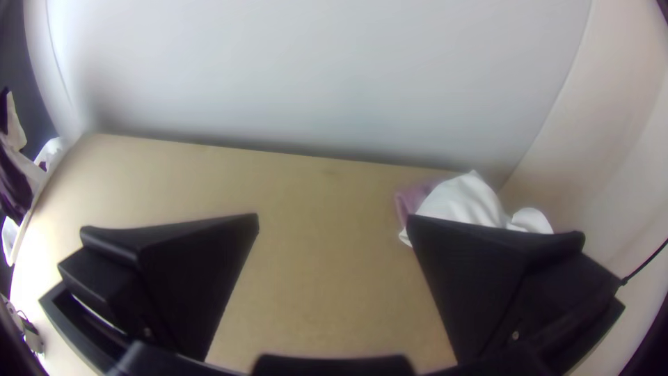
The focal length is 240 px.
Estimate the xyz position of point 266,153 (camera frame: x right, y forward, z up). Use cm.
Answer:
(-14.4, 49.3, 1.3)

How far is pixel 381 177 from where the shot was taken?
0.472 m

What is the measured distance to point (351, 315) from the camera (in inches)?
11.17

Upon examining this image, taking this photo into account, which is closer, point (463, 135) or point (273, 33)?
point (273, 33)

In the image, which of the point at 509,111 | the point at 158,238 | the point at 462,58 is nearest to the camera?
the point at 158,238

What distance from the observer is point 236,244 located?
3.28 inches

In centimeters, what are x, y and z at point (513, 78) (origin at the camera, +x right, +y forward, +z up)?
(43.9, 44.2, 20.0)

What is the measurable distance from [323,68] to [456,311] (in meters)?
0.485

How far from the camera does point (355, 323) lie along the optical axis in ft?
0.902

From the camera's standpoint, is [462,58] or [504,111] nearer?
[462,58]

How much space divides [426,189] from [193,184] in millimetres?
452

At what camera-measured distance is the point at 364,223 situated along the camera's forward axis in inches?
15.58

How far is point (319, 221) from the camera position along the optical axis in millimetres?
391

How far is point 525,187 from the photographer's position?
0.606m

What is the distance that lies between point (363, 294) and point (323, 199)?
182 mm

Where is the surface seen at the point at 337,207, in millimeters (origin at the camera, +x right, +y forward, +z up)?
(4, 415, -83)

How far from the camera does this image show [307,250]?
1.154ft

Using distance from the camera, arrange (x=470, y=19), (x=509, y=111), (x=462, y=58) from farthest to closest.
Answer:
(x=509, y=111), (x=462, y=58), (x=470, y=19)

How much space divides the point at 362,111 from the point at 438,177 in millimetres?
227

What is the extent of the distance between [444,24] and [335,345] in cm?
58.1

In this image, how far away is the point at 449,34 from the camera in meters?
0.400

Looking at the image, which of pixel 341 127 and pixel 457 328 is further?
pixel 341 127

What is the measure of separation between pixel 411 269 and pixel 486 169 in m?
0.509
